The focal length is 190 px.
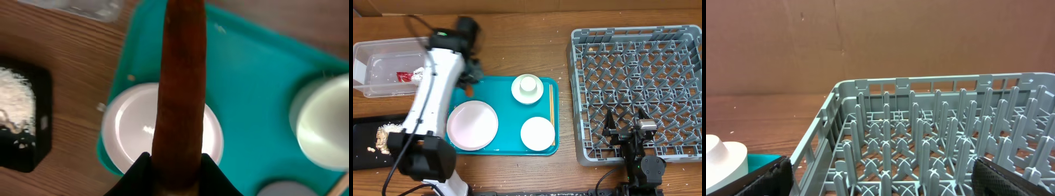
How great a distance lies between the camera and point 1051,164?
0.313 metres

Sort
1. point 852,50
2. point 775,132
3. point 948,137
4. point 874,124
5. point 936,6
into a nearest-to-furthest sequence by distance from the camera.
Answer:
1. point 948,137
2. point 874,124
3. point 775,132
4. point 936,6
5. point 852,50

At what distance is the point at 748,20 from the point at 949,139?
24.74 inches

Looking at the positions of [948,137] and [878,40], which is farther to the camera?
[878,40]

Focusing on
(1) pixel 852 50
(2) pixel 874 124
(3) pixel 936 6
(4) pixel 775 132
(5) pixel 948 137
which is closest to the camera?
(5) pixel 948 137

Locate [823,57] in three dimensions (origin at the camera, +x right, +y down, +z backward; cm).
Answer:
(-17.7, -12.6, -59.1)

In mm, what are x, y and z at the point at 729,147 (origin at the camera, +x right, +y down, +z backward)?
(-248, 81, -310)

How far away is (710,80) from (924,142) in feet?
2.470

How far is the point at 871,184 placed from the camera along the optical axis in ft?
0.907

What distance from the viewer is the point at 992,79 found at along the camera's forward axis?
420mm

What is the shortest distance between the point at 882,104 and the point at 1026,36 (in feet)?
1.576

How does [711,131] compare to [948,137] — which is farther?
[711,131]

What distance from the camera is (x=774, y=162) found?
84mm

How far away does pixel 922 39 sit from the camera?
55.9 centimetres

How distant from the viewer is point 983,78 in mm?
419

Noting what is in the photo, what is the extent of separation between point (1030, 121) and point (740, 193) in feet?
1.518

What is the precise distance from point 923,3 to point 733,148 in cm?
53.8

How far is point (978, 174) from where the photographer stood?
89mm

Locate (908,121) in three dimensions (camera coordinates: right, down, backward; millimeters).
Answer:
(67, 57, -445)

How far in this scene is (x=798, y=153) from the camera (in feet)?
0.747

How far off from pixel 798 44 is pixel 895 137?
413 mm

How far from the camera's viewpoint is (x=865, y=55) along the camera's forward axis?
0.583 metres
